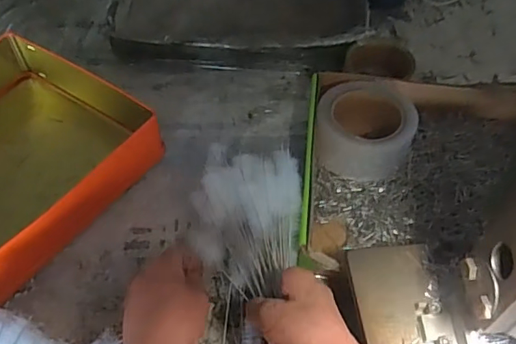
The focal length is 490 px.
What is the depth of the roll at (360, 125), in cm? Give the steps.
Opposite edges: (314, 127), (418, 127)
Real size: about 11.9 cm
Apparent size = 418 - 314 = 104 px
Distance = focal length * real size / apparent size = 490 * 11.9 / 104 = 56.1 cm
